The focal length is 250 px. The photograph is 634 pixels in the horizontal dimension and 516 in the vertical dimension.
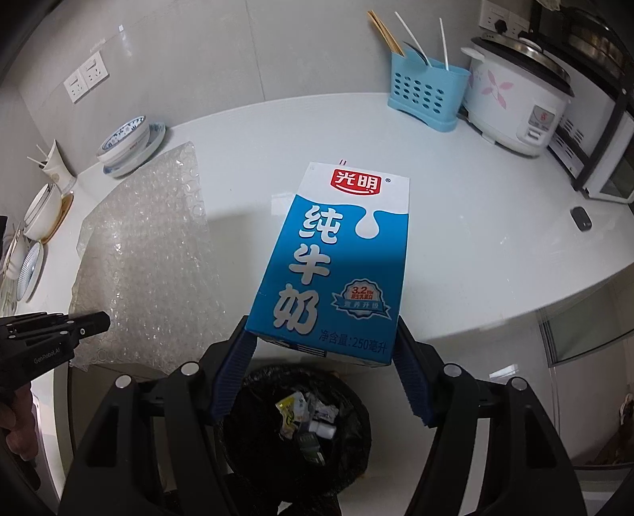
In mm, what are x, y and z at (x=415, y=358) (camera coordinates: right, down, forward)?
(36, 37, 81)

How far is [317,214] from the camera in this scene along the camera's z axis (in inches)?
4.65

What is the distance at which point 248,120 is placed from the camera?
1.500 ft

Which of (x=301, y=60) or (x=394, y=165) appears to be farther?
(x=301, y=60)

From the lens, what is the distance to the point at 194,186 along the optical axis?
0.181m

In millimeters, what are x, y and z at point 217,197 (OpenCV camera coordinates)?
(-148, -90, 338)

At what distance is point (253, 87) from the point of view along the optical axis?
0.461 meters

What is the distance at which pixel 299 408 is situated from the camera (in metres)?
0.552

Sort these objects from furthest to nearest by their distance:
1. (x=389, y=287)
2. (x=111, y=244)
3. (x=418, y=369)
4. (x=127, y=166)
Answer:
(x=127, y=166) → (x=111, y=244) → (x=389, y=287) → (x=418, y=369)

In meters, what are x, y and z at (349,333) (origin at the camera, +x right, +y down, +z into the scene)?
(0.013, 0.030, 0.095)

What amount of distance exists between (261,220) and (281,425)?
0.536 meters

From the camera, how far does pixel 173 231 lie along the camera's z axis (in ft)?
0.553

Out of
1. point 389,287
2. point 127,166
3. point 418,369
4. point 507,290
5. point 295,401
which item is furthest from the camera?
point 295,401

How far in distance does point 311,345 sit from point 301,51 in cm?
56.5

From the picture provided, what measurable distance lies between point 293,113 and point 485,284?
18.29 inches

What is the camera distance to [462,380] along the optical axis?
0.065 metres

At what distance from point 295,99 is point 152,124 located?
15.24 inches

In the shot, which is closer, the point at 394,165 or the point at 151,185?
the point at 151,185

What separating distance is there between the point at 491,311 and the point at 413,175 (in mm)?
219

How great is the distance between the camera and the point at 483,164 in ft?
1.128

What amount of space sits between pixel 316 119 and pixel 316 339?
451 mm

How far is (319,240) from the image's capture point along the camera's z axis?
0.367ft

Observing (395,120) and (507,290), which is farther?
(395,120)
